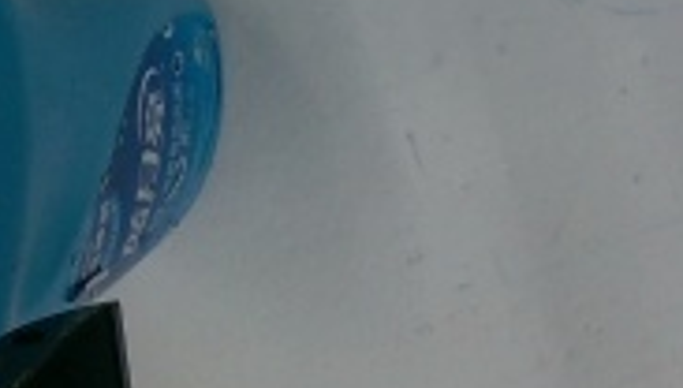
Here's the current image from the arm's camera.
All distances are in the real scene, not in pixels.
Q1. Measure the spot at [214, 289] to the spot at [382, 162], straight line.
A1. 7.9 cm

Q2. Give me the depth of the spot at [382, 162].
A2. 29.0 cm

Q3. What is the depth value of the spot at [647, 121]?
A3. 28.1 cm

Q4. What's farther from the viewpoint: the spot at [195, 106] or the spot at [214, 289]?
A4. the spot at [214, 289]

